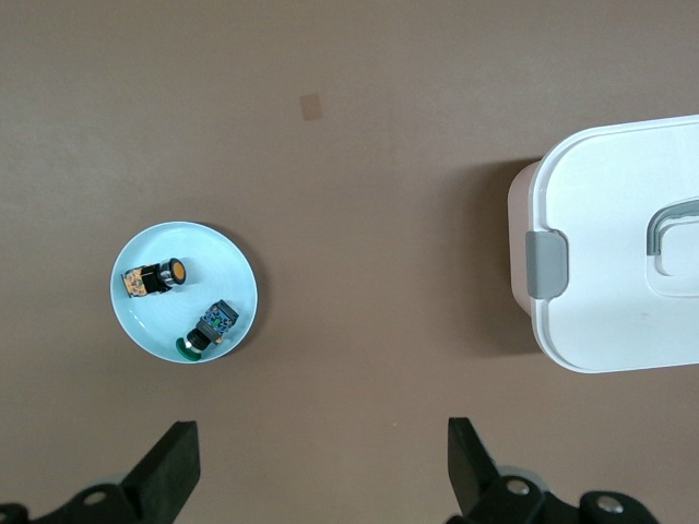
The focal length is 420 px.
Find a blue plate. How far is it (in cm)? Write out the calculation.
Location: (220, 272)
Edge pixels: (131, 239), (236, 344)
Size in pixels = sqrt((236 - 131)**2 + (344 - 239)**2) = 148 px
True size ~ 18.5 cm
Distance from the camera = focal length * true size / size in pixels = 420 * 18.5 / 148 = 52.5 cm
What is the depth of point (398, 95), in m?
0.508
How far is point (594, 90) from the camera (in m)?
0.508
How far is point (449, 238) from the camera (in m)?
0.540
